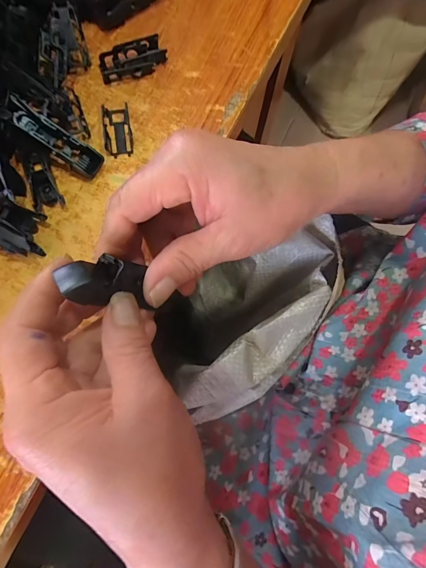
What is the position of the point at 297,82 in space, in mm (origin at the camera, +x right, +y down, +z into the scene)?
(239, -570, 961)

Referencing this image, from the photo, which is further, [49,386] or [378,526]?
[378,526]

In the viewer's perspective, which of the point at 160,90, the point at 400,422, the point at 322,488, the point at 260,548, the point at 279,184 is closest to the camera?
the point at 279,184

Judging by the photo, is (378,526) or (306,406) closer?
(378,526)

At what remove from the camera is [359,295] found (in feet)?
1.054

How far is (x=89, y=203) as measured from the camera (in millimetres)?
244

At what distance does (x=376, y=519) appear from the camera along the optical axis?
182 millimetres

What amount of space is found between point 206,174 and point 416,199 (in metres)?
0.183

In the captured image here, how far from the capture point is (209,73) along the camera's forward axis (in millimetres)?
272

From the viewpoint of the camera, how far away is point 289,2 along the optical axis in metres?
0.290

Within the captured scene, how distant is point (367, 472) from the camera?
0.203 metres

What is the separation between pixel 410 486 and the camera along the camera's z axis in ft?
0.590

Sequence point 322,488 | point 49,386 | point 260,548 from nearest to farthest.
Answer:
point 49,386 → point 322,488 → point 260,548

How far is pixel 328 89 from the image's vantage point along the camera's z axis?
2.908 ft

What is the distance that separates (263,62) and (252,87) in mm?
25

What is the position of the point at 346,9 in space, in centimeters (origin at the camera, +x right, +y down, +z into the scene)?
(29.2, -60.3, 74.5)

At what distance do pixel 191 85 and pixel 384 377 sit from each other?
25.7 cm

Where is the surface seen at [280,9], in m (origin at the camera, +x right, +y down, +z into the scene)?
(0.057, -0.232, 0.287)

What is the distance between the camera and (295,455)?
302 millimetres

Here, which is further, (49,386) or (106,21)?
(106,21)

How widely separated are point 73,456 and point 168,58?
0.289 metres

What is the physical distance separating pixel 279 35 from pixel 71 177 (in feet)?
0.683

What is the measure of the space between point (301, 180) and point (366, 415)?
0.155 metres
